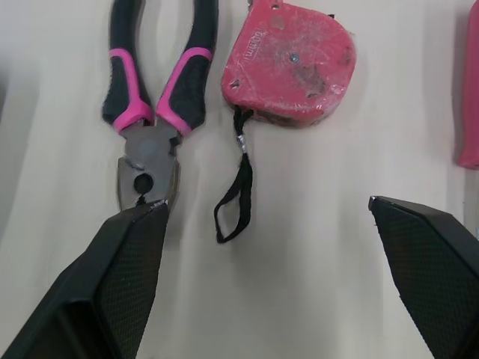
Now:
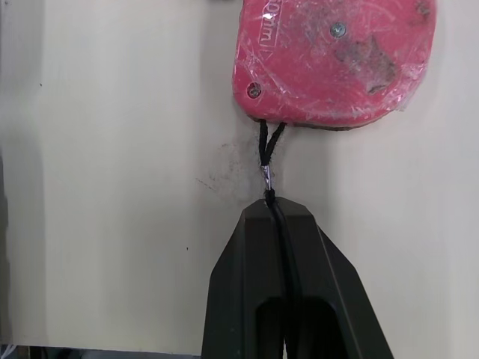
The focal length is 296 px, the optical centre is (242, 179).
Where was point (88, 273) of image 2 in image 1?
out of view
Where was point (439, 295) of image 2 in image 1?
out of view
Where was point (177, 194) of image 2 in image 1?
out of view
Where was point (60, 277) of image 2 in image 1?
out of view
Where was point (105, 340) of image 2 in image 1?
out of view
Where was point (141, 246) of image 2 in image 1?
out of view
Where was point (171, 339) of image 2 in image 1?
out of view
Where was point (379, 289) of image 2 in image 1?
out of view
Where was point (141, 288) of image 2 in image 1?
out of view
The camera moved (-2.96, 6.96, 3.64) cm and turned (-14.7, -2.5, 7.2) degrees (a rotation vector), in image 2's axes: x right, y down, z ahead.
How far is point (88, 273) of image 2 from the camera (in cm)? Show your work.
Same point in image 1: out of view, so can't triangulate
Estimated depth ≈ 10.7 cm
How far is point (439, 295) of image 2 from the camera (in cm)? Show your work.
Same point in image 1: out of view, so can't triangulate
Estimated depth ≈ 9.6 cm
